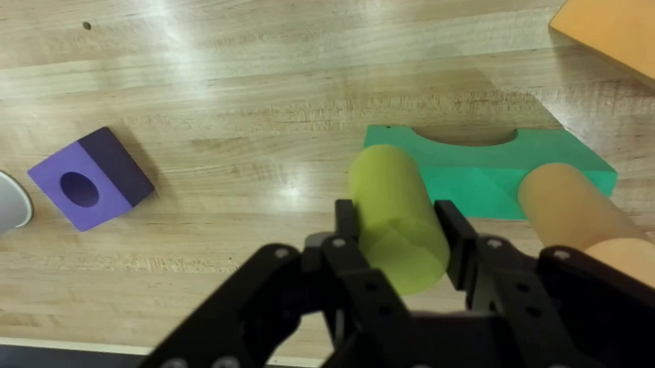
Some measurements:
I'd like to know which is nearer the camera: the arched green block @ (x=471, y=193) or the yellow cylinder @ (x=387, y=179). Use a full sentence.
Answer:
Of the arched green block @ (x=471, y=193) and the yellow cylinder @ (x=387, y=179), the lower depth value goes to the yellow cylinder.
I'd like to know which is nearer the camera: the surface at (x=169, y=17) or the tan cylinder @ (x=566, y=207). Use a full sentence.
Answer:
Of the surface at (x=169, y=17) and the tan cylinder @ (x=566, y=207), the lower depth value goes to the tan cylinder @ (x=566, y=207).
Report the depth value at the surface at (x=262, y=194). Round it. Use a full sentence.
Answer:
From the viewpoint of this photo, the surface at (x=262, y=194) is 0.36m away.
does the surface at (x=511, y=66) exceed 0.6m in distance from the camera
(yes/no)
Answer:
no
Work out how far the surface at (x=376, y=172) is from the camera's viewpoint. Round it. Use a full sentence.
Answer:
Along the camera's viewing axis, the surface at (x=376, y=172) is 0.17m out.
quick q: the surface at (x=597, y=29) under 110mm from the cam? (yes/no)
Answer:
no
